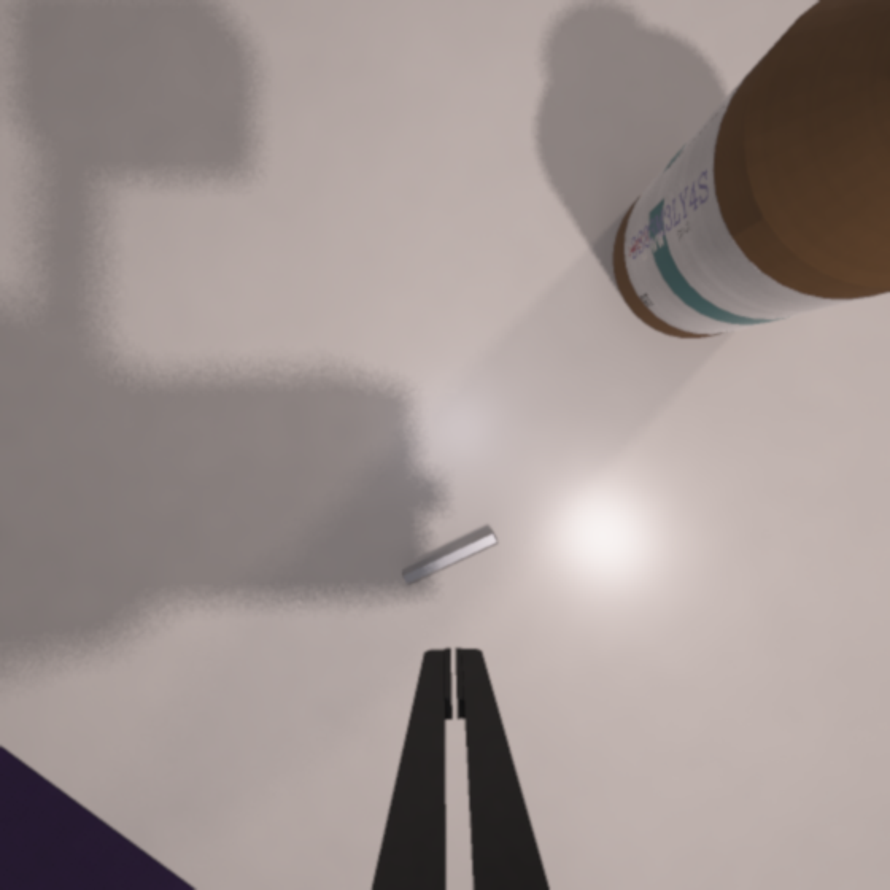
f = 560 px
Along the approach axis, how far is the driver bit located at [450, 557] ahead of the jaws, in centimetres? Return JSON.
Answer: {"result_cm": 7}
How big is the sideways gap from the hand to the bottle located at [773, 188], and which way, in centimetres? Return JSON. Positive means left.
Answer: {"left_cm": -6}
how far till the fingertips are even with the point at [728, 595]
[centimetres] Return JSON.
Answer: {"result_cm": 7}
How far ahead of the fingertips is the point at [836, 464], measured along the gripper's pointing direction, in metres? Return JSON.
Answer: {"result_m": 0.08}
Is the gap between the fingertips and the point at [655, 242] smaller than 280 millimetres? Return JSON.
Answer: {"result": true}
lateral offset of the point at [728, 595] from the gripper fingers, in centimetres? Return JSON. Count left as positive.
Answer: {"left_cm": -11}
